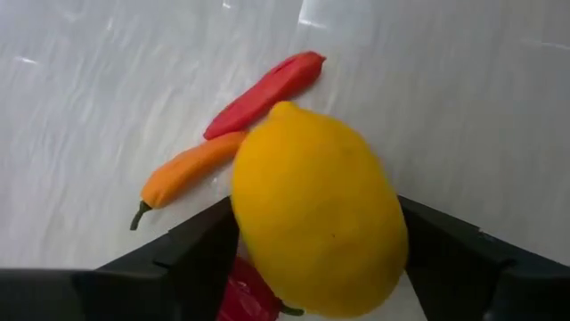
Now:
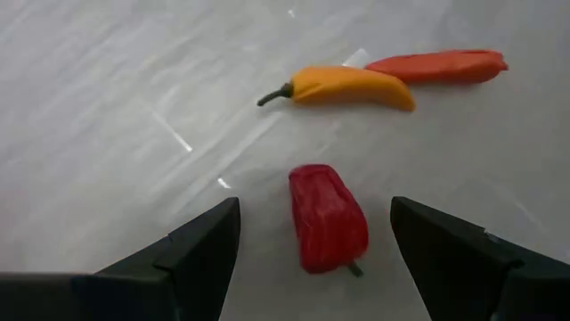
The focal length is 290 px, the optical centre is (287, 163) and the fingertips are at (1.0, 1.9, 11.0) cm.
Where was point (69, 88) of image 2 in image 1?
out of view
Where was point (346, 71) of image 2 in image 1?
[174, 167]
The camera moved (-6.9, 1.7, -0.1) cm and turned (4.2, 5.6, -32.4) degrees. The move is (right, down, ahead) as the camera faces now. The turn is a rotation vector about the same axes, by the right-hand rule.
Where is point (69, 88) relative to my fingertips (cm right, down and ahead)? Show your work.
In image 1: out of view, so can't triangulate
Depth ≈ 10.7 cm
Right of the camera ≈ -8.2 cm
Down from the camera ≈ -2.8 cm
From the fingertips = (right, down, depth) - fingertips = (-8.2, -2.8, 10.7) - (1.0, 1.9, 11.0) = (-9.2, -4.7, -0.3) cm
Would the fingertips close on that exact spot? no
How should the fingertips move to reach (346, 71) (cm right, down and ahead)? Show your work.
In image 1: (174, 167)
Lens distortion: small
Corrected for the turn = (174, 167) rotated by (-4.2, -5.6, 32.4) degrees = (152, 116)
Disparity in x = 152 - 346 = -194 px
Pixels from centre = 152 - 287 = -135 px
Depth = (focal length * move right - pixels from centre * move ahead) / disparity = (290 * (-6.9) - (-135) * (-0.1)) / (-194) = (-2001 - 13.5) / (-194) = -2014.5 / (-194) = 10.4 cm
Right of the camera = (x - centre x) * depth / focal length = (346 - 287) * 10.4 / 290 = 2.1 cm
Down from the camera = (y - centre y) * depth / focal length = (71 - 163) * 10.4 / 290 = -3.3 cm
From the fingertips = (right, down, depth) - fingertips = (2.1, -3.3, 10.4) - (1.0, 1.9, 11.0) = (1.1, -5.2, -0.6) cm
Would the fingertips close on that exact spot? no
